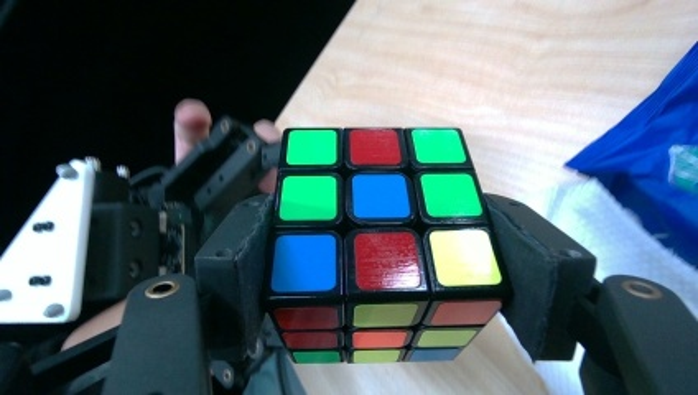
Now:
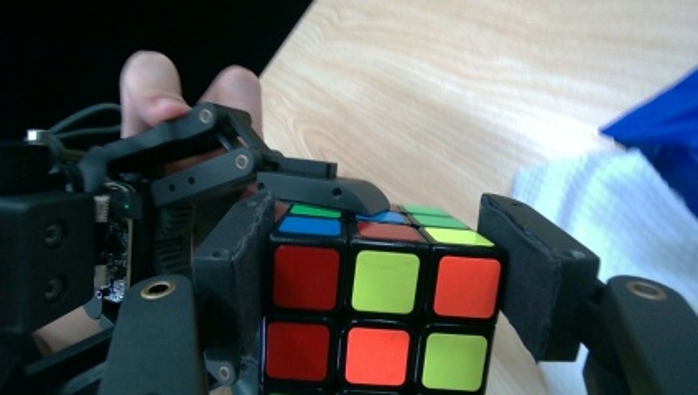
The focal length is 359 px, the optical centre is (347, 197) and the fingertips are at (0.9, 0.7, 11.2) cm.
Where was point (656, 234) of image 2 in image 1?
[618, 247]
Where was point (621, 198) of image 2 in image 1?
[587, 219]
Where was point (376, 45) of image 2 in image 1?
[371, 101]
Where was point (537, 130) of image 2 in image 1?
[516, 167]
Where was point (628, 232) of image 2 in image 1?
[597, 248]
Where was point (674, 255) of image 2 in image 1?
[635, 264]
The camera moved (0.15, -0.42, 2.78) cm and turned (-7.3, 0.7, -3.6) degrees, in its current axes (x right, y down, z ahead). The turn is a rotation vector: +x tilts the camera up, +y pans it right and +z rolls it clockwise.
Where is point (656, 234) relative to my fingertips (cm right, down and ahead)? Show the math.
Match in image 1: (618, 247)
Lens distortion: small
Corrected for the turn = (618, 247) rotated by (7.3, -0.7, 3.6) degrees = (606, 217)
Disparity in x = 606 - 656 = -50 px
Pixels from centre = 606 - 347 = 259 px
Depth = (focal length * move right - pixels from centre * move ahead) / disparity = (359 * 0.15 - 259 * 2.78) / (-50) = (53.85 - 720.02) / (-50) = -666.17 / (-50) = 13.3 cm
Right of the camera = (x - centre x) * depth / focal length = (656 - 347) * 13.3 / 359 = 11.4 cm
Down from the camera = (y - centre y) * depth / focal length = (234 - 197) * 13.3 / 359 = 1.4 cm
From the fingertips = (right, down, depth) - fingertips = (11.4, 1.4, 13.3) - (0.9, 0.7, 11.2) = (10.5, 0.7, 2.1) cm
Would the fingertips close on that exact spot? no
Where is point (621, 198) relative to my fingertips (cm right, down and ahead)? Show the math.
Match in image 1: (587, 219)
Lens distortion: small
Corrected for the turn = (587, 219) rotated by (7.3, -0.7, 3.6) degrees = (580, 188)
Disparity in x = 580 - 621 = -41 px
Pixels from centre = 580 - 347 = 233 px
Depth = (focal length * move right - pixels from centre * move ahead) / disparity = (359 * 0.15 - 233 * 2.78) / (-41) = (53.85 - 647.74) / (-41) = -593.89 / (-41) = 14.5 cm
Right of the camera = (x - centre x) * depth / focal length = (621 - 347) * 14.5 / 359 = 11.1 cm
Down from the camera = (y - centre y) * depth / focal length = (198 - 197) * 14.5 / 359 = 0.0 cm
From the fingertips = (right, down, depth) - fingertips = (11.1, 0.0, 14.5) - (0.9, 0.7, 11.2) = (10.2, -0.7, 3.3) cm
Would the fingertips close on that exact spot? no
